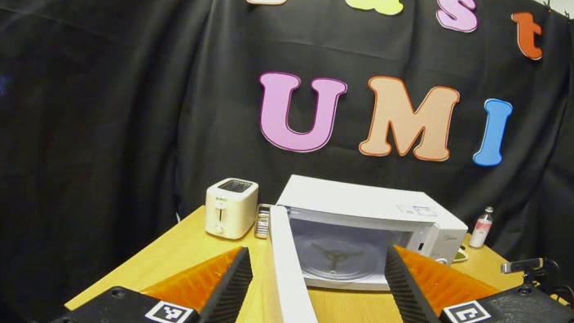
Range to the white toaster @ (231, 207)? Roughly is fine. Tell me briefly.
In camera coordinates, the white toaster @ (231, 207) has a depth of 28 inches.
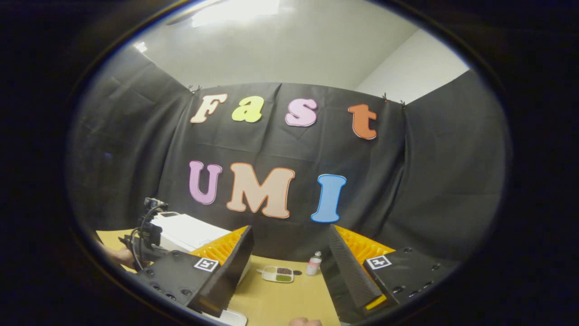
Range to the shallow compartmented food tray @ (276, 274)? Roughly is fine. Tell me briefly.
In camera coordinates, the shallow compartmented food tray @ (276, 274) has a depth of 21 inches.
